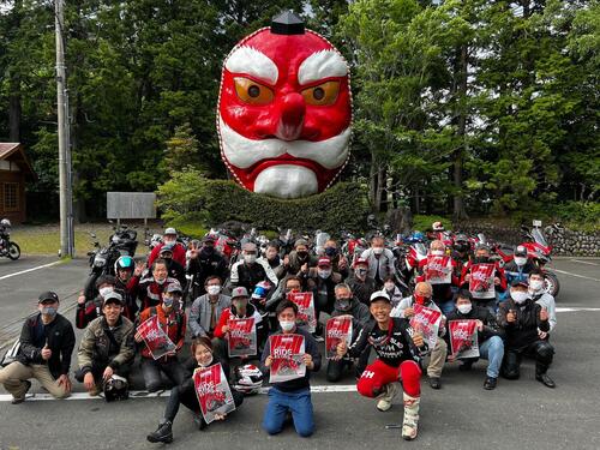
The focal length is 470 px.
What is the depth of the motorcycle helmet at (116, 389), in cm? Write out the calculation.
Edges: (116, 374), (116, 400)
True size ≈ 24.2 cm
Apparent size = 400 − 374 = 26 px
Depth = focal length × true size ÷ apparent size = 470 × 24.2 ÷ 26 = 437.5 cm
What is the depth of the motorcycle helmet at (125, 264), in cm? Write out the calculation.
Edges: (114, 264), (134, 264)
True size ≈ 23.7 cm
Apparent size = 134 − 114 = 20 px
Depth = focal length × true size ÷ apparent size = 470 × 23.7 ÷ 20 = 557.0 cm
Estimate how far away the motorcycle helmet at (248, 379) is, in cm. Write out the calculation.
Edges: (249, 363), (249, 394)
True size ≈ 30.1 cm
Apparent size = 394 − 363 = 31 px
Depth = focal length × true size ÷ apparent size = 470 × 30.1 ÷ 31 = 456.4 cm
